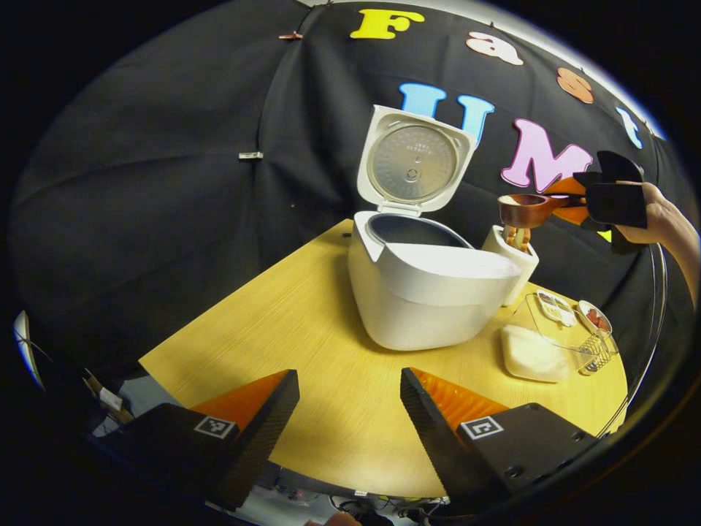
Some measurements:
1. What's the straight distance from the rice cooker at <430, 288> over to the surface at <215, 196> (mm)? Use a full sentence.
A straight line from the rice cooker at <430, 288> to the surface at <215, 196> would be 753 millimetres long.
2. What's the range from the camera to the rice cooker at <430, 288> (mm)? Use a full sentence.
The range from the camera to the rice cooker at <430, 288> is 251 millimetres.
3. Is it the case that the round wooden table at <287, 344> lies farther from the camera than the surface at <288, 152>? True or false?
False.
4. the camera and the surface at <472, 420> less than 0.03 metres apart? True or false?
False.
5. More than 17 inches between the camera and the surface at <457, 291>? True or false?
False.
